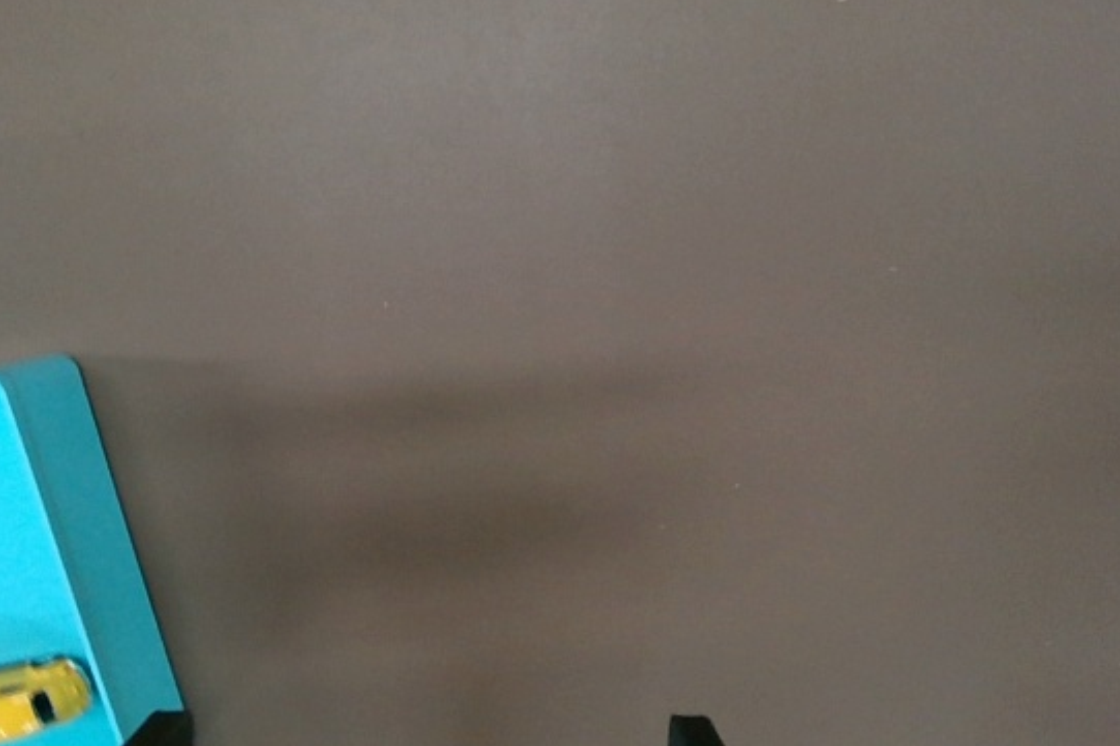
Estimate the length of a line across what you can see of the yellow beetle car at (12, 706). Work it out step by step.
True span ~ 4.9 cm
Opposite edges: (5, 669), (20, 740)
Span in pixels = sqrt((20 - 5)**2 + (740 - 669)**2) = 73 px
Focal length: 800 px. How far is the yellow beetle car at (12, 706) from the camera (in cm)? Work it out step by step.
Distance from the camera = focal length * true span / span in pixels = 800 * 4.9 / 73 = 53.7 cm
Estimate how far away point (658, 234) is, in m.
0.502
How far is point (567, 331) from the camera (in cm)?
51.7
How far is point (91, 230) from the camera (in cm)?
48.9
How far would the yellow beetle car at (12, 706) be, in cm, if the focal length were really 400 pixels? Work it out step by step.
Distance from the camera = focal length * true span / span in pixels = 400 * 4.9 / 73 = 26.8 cm
